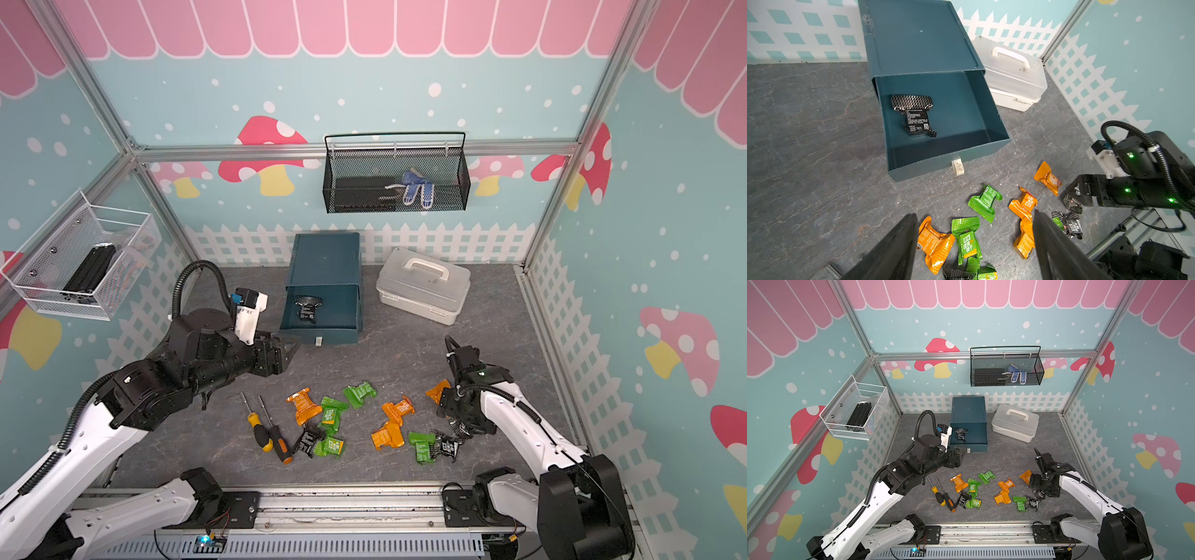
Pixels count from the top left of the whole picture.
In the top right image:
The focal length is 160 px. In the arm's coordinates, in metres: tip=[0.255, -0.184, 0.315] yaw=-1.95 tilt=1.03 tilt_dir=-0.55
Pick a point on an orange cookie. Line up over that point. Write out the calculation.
Orange cookie: pixel (934, 241)
Where the gripper would land: (936, 232)
Offset right in the image ~ -0.003 m
Offset up in the image ~ -0.016 m
Image right, in the arm's axes = (cos(yaw), sin(yaw)) = (cos(-1.95), sin(-1.95)) = (-0.370, -0.929)
Image up, in the arm's axes = (-sin(yaw), cos(yaw)) = (0.929, -0.370)
Move = offset right * image right + offset up * image up = -0.003 * (-0.370, -0.929) + (-0.016) * (0.929, -0.370) = (-0.014, 0.009) m
Goal = tip + move = (0.255, -0.184) + (-0.014, 0.009) = (0.241, -0.175) m
Distance to move = sqrt((-0.014)**2 + 0.009**2) = 0.017 m
Already lined up (within 0.02 m)? 0.017 < 0.02, so yes
